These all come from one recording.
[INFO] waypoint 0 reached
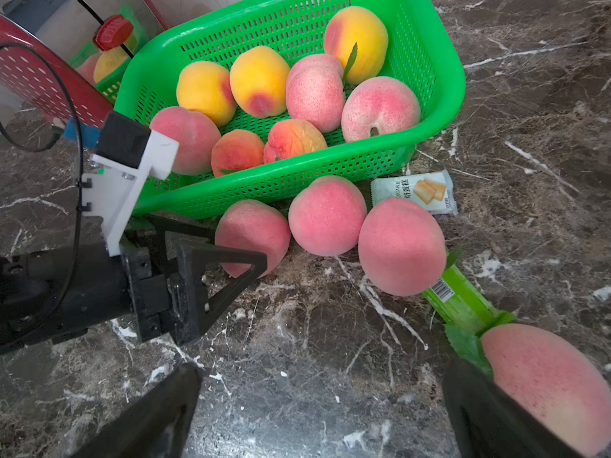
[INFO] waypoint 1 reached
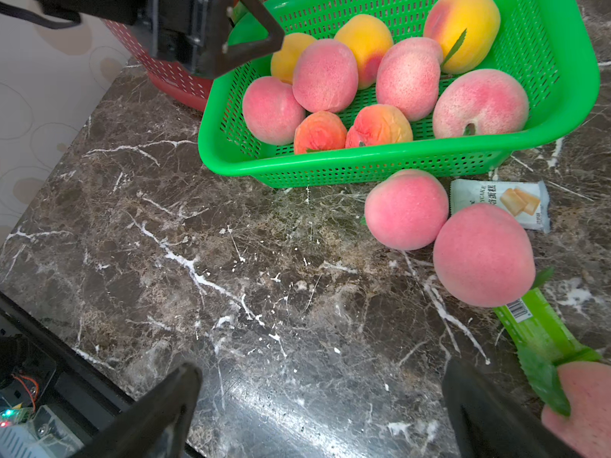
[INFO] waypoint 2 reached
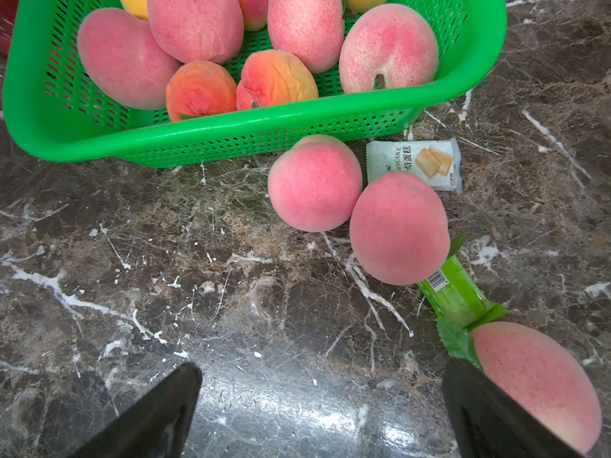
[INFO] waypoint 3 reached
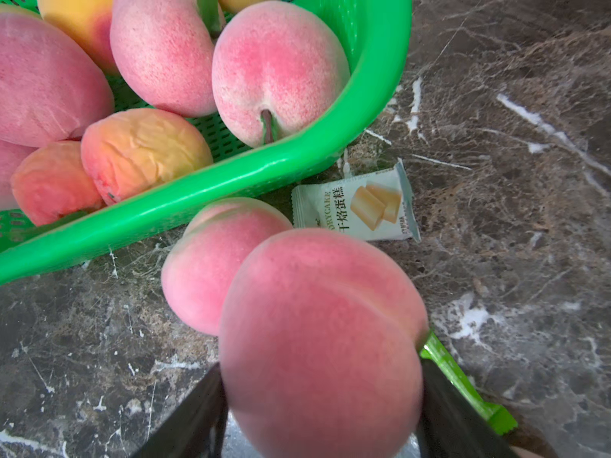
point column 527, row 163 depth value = 0.157 m
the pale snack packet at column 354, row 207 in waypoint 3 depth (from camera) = 0.172 m
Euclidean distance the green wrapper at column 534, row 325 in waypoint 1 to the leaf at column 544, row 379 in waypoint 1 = 0.041 m
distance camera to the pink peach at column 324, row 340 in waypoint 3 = 0.067 m
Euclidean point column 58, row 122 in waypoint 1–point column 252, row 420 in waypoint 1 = 0.766 m
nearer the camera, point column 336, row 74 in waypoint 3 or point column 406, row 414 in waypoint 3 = Point column 406, row 414 in waypoint 3
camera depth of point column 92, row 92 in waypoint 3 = 0.193 m
